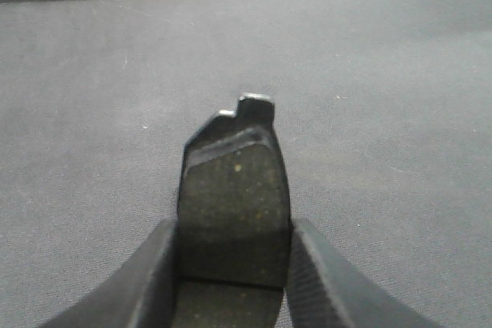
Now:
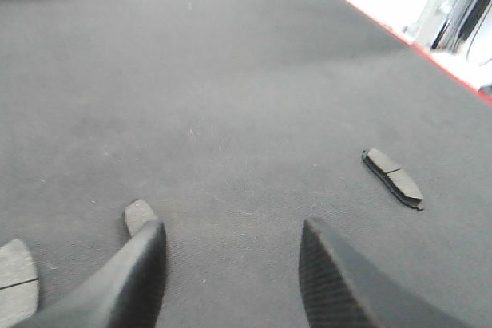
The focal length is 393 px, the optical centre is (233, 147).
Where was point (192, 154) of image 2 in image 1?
[339, 116]
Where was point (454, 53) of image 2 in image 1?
out of view
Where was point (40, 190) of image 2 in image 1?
hidden
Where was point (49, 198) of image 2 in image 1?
hidden
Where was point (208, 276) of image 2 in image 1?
[362, 221]
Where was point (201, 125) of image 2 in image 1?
[347, 91]
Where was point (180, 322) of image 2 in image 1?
hidden
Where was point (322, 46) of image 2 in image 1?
[477, 16]
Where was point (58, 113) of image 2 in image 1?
[219, 80]
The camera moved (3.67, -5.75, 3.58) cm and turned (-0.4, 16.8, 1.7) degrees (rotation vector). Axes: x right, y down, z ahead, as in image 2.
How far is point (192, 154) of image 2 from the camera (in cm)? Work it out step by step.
Match in image 1: (339, 116)
Lens distortion: small
Corrected for the turn = (339, 116) rotated by (0.4, -16.8, -1.7) degrees = (220, 113)
Parallax in y = 113 − 154 = -41 px
Pixels from centre = 113 − 147 = -34 px
Depth = (focal length × move down − pixels from centre × move ahead) / parallax = (393 × (-5.75) − (-34) × 3.58) / (-41) = (-2259.75 − (-121.72)) / (-41) = -2138.03 / (-41) = 52.1 cm
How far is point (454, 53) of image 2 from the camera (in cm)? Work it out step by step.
Match in image 1: out of view, so can't triangulate
Estimated depth ≈ 160.8 cm
